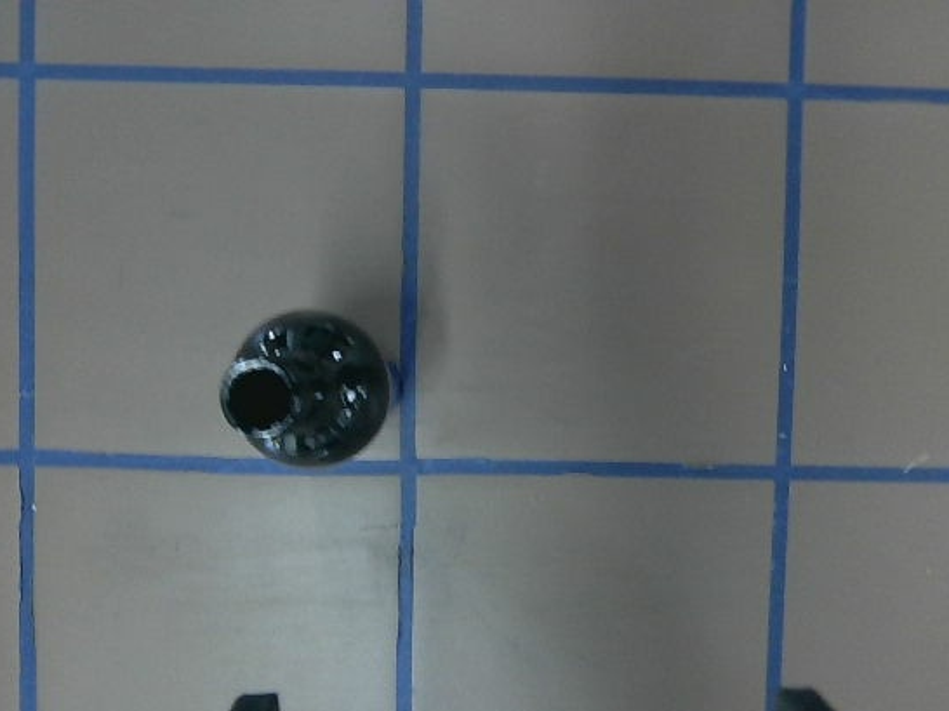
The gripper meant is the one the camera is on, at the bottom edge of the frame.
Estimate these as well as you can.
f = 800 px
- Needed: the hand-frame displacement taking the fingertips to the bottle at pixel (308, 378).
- left: 7.6 centimeters, up: 5.6 centimeters, forward: 18.5 centimeters
